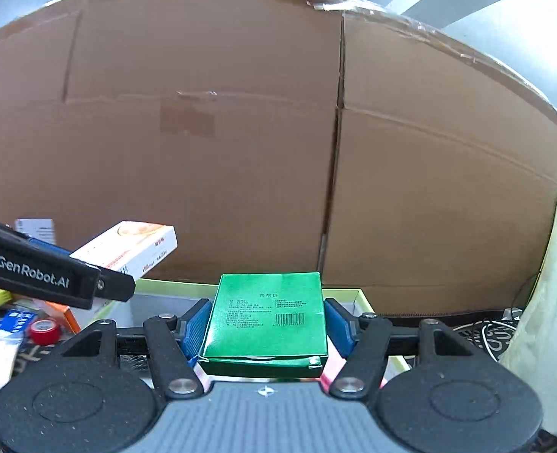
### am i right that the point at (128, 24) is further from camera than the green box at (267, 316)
yes

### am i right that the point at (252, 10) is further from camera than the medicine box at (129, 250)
yes

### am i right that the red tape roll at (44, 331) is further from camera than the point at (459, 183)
no

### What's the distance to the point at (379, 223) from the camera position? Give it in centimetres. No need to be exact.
34 cm

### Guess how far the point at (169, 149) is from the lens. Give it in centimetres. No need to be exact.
29 cm

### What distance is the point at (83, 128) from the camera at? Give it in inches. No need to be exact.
10 in

